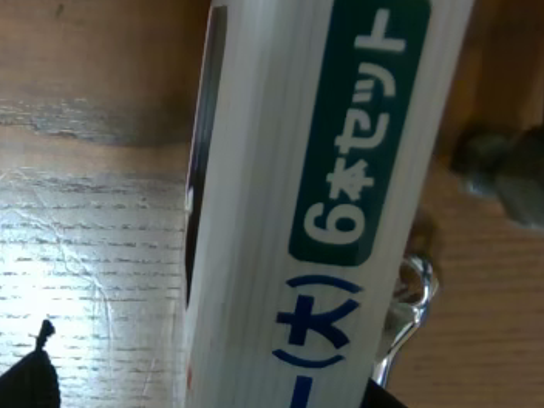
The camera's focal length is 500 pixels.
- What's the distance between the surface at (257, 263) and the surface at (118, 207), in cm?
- about 8.4 cm
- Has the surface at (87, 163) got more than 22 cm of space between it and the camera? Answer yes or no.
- no
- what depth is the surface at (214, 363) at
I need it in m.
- about 0.062 m
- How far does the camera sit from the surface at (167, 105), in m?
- about 0.124 m
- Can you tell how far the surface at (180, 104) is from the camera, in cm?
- about 12.4 cm
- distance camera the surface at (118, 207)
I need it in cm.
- about 13.0 cm
